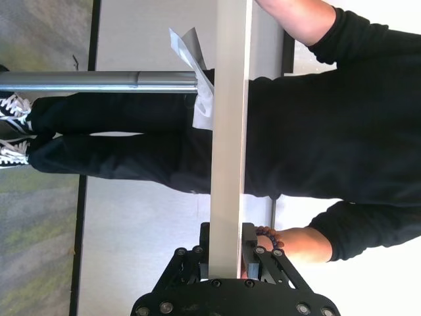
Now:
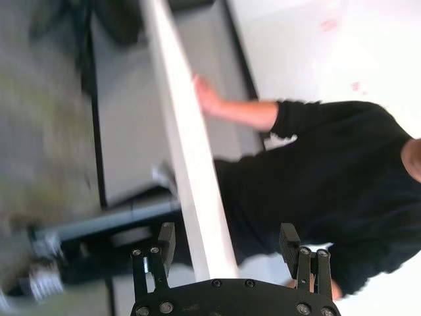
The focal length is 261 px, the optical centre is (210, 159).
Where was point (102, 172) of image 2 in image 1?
[94, 55]
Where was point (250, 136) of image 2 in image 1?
[271, 66]
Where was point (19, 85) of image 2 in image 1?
out of view
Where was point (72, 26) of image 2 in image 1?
out of view
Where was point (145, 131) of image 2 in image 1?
[154, 21]
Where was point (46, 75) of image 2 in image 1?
out of view
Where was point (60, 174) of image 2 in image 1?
[43, 38]
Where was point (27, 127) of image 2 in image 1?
out of view
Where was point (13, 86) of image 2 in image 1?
out of view
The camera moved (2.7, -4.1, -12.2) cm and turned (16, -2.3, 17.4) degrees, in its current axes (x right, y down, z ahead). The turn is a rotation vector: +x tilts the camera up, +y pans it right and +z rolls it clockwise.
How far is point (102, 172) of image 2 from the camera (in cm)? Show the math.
In image 1: (94, 55)
Lens distortion: small
With the camera's turn undone = (94, 55) rotated by (-16, 2.3, -17.4) degrees = (98, 167)
Disparity in y = 167 - 172 = -5 px, too small to triangulate
Estimated depth ~ 157.2 cm
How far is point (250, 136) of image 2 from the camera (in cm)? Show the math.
In image 1: (271, 66)
Lens distortion: small
With the camera's turn undone = (271, 66) rotated by (-16, 2.3, -17.4) degrees = (259, 127)
Disparity in x = 259 - 250 = 9 px, too small to triangulate
Estimated depth ~ 143.3 cm
